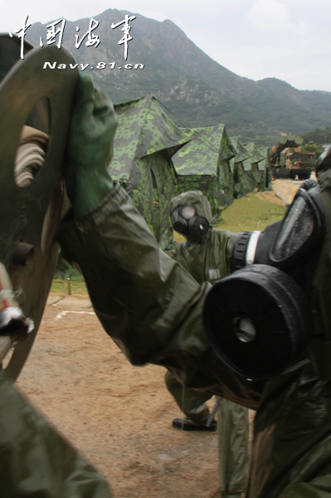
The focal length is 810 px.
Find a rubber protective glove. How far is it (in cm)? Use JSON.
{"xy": [90, 147], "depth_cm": 126.1}
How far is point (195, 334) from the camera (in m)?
1.405
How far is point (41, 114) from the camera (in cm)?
119.7
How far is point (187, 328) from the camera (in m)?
1.407
